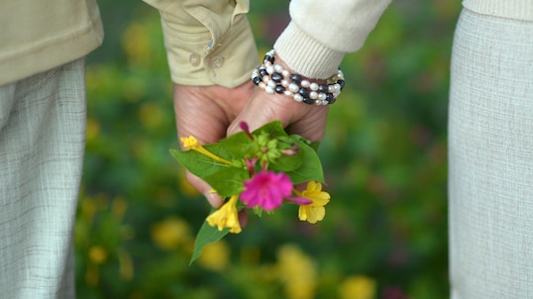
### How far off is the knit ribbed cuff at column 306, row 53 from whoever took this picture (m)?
0.994 meters.

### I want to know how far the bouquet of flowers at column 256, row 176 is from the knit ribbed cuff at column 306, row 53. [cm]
12.0 centimeters.

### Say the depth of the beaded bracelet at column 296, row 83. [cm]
100.8 centimeters.

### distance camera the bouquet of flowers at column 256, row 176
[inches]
37.1 inches.

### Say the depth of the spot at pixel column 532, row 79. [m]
0.952 meters.

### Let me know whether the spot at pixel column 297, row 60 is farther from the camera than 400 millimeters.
Yes.

